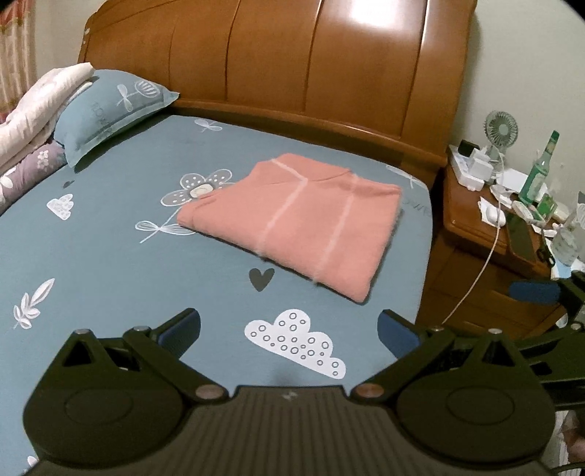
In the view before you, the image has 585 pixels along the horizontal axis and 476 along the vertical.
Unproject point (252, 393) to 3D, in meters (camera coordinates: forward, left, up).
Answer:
(0.060, 0.010, -0.036)

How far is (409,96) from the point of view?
497 millimetres

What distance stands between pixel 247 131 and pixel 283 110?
0.393 ft

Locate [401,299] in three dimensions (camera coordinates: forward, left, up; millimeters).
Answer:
(362, -158, -74)

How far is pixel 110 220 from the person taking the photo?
0.438 meters

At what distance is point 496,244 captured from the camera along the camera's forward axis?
0.419 m

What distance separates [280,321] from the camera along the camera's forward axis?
0.331 metres

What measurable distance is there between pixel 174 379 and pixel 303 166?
0.462 m

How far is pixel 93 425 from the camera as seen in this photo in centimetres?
3.8

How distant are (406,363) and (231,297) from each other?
0.991 ft

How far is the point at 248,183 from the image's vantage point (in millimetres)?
462

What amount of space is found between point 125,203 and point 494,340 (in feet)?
1.925

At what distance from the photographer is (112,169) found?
22.23 inches

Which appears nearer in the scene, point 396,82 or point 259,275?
point 259,275

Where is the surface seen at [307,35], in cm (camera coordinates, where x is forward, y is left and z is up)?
(51.4, -4.2, 51.8)

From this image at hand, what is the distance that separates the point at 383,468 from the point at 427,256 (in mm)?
444

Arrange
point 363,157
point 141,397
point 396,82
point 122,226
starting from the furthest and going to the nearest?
point 363,157, point 396,82, point 122,226, point 141,397

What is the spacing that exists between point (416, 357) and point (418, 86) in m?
0.607

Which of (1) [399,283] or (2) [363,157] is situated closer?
(1) [399,283]

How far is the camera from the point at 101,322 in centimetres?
29.9

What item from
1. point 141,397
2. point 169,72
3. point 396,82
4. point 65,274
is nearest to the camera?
point 141,397

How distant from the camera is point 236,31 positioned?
1.866 feet
